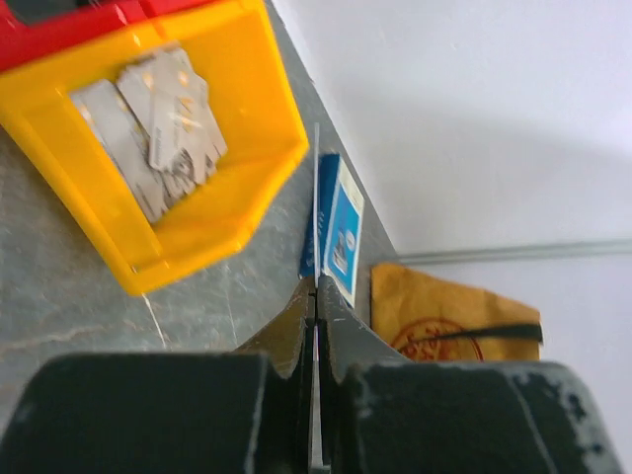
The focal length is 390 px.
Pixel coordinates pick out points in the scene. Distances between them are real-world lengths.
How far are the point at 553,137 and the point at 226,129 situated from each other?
55.6cm

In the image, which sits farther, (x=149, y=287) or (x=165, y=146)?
(x=165, y=146)

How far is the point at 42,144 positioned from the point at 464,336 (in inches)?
24.38

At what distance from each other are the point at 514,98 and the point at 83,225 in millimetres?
594

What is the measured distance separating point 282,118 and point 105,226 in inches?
6.51

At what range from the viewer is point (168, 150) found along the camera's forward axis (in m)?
0.268

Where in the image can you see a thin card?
(316, 198)

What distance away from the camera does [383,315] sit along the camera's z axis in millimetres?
707

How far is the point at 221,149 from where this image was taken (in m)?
0.331

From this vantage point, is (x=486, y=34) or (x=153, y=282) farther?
(x=486, y=34)

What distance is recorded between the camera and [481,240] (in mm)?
940

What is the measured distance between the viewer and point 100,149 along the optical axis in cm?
18.3

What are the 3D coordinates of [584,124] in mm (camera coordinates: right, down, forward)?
(411, -178, 600)

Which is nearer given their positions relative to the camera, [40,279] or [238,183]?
[40,279]

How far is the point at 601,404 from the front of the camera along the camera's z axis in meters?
0.741

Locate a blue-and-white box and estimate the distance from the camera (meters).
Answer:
(341, 232), 0.527 meters

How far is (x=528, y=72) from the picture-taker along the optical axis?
1.749 ft

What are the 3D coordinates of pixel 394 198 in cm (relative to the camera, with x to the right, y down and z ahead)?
(15.6, -8.4, 83.1)

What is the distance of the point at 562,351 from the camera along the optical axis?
2.656 feet
